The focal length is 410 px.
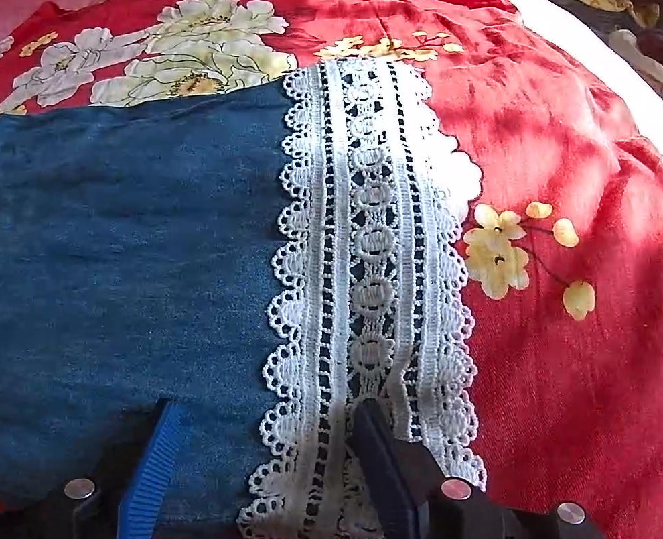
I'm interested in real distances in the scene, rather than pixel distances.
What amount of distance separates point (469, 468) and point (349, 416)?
3.9 cm

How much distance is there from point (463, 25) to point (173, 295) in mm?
348

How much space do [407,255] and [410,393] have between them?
0.156ft

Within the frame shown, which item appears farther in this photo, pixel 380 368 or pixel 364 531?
pixel 380 368

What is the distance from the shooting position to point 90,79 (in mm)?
272

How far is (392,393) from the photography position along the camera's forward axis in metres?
0.115

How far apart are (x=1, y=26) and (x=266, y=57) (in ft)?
1.914

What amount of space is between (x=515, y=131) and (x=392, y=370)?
0.153 metres

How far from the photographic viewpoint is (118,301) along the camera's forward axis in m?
0.137

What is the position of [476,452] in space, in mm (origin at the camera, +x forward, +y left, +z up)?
(108, -45, -52)

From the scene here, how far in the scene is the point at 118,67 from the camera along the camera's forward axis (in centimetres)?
28.1

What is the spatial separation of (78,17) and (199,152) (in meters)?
0.551

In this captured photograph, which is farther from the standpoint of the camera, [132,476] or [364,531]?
[364,531]

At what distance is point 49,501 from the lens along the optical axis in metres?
0.057

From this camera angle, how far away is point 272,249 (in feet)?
0.485

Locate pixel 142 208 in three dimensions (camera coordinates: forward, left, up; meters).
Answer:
(0.162, 0.080, 0.028)

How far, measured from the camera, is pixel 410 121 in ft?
0.566

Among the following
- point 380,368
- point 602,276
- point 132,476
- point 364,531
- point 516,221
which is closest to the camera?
point 132,476

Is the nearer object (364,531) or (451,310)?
(364,531)

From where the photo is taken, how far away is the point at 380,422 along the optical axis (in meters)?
0.099

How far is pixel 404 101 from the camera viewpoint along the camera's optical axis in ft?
0.582

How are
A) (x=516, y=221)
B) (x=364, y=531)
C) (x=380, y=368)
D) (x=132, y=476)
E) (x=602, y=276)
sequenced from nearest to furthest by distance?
(x=132, y=476) → (x=364, y=531) → (x=380, y=368) → (x=602, y=276) → (x=516, y=221)

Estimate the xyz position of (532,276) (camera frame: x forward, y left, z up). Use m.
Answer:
(0.147, -0.079, -0.001)
